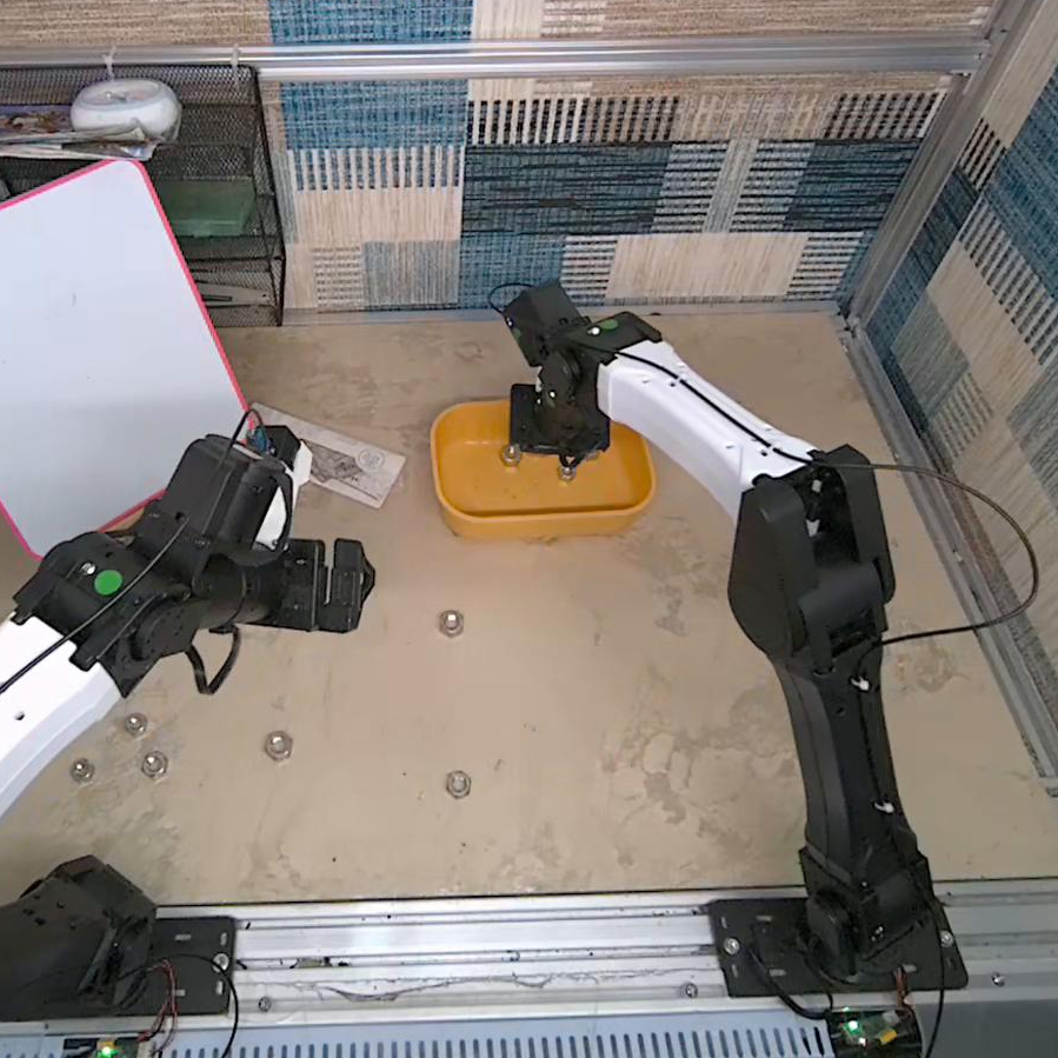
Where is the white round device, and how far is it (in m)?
(100, 104), 0.915 m
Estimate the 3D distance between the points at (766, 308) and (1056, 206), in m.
0.400
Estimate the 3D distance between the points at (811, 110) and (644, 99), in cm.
19.9
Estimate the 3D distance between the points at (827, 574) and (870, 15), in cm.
66.9
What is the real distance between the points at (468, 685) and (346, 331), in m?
0.512
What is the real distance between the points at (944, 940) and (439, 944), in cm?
42.5
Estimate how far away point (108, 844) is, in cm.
81.7
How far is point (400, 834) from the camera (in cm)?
82.0
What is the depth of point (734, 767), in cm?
85.5
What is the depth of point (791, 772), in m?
0.847
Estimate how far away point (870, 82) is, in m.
1.009
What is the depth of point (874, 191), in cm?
112.7
